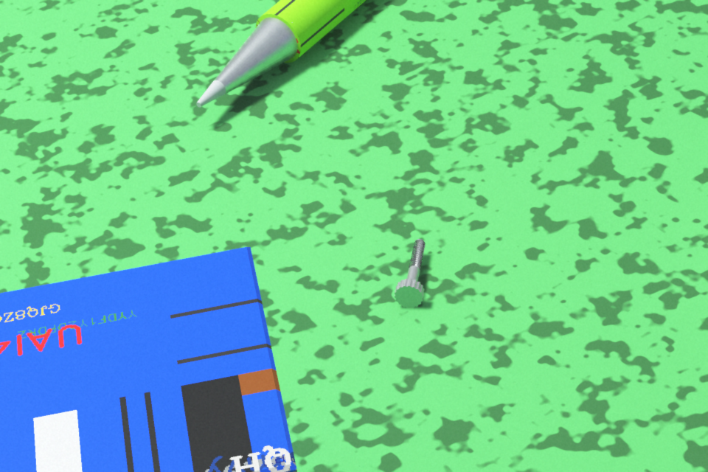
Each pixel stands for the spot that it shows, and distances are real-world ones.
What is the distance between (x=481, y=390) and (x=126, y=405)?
0.399 ft

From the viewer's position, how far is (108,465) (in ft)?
1.21

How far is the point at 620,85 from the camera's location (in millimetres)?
574

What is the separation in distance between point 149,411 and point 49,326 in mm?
35

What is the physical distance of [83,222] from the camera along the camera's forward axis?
54.9 cm

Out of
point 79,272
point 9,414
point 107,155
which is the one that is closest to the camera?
point 9,414

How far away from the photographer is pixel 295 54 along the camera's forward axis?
1.958ft

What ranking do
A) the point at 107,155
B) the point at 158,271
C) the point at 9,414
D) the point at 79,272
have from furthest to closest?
the point at 107,155 → the point at 79,272 → the point at 158,271 → the point at 9,414

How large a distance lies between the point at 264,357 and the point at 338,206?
0.16 metres

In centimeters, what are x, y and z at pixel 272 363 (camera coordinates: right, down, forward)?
(-1.6, 2.4, 38.8)

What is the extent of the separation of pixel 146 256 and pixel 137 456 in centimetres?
16.8

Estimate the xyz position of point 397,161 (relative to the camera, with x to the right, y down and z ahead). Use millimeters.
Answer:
(12, -21, 556)

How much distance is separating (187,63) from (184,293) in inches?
8.29

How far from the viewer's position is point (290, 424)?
477 millimetres

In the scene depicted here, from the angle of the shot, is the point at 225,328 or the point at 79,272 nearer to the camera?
the point at 225,328

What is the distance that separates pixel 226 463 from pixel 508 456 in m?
0.11

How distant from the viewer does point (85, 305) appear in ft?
1.34

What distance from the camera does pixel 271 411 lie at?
1.236 feet

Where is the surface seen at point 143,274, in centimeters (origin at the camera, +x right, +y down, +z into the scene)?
(-4.3, 0.8, 41.4)

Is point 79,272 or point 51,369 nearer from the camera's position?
point 51,369

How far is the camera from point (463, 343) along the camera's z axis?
0.49 meters

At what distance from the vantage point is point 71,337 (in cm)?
40.0

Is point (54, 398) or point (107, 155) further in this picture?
point (107, 155)
